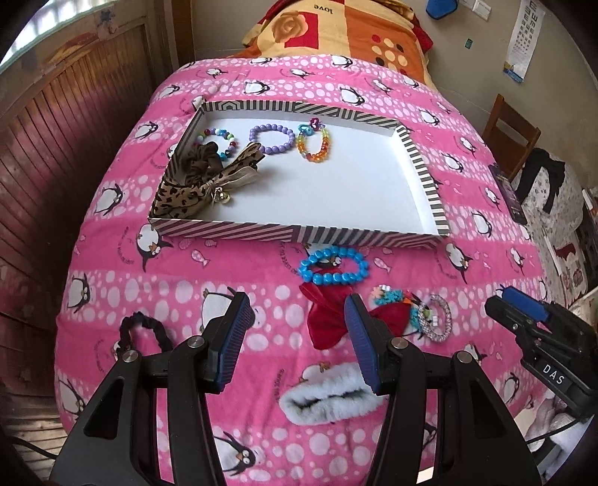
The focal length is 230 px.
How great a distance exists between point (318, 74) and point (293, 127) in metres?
0.215

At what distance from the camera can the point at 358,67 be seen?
0.413m

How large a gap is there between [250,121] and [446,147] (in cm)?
39.1

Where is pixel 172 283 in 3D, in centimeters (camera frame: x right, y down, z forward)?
(-12.2, 3.8, 20.3)

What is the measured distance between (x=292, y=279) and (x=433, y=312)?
0.541ft

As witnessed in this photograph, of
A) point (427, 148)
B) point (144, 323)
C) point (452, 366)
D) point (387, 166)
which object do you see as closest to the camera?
point (452, 366)

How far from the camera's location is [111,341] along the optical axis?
16.3 cm

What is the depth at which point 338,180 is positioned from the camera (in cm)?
28.5

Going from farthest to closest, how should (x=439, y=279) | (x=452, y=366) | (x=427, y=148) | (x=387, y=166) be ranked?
(x=427, y=148) → (x=387, y=166) → (x=439, y=279) → (x=452, y=366)

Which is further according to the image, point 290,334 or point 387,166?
point 387,166

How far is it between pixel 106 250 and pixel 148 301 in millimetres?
93

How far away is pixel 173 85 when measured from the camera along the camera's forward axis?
350 millimetres

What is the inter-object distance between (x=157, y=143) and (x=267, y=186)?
0.639ft

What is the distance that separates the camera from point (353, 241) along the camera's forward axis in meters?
0.232

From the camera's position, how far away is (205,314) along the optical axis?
19.5cm

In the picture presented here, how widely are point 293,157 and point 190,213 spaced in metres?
0.155

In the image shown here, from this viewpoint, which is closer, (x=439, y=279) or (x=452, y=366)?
(x=452, y=366)

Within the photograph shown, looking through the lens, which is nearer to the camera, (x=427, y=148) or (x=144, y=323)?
(x=144, y=323)

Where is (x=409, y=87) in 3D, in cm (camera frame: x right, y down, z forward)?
(28.9, -39.9, 43.2)

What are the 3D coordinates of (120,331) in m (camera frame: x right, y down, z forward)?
(-0.171, 0.084, 0.164)

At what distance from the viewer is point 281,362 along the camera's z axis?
0.185 meters

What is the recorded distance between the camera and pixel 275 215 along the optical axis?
0.824 feet

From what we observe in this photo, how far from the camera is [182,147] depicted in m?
0.251
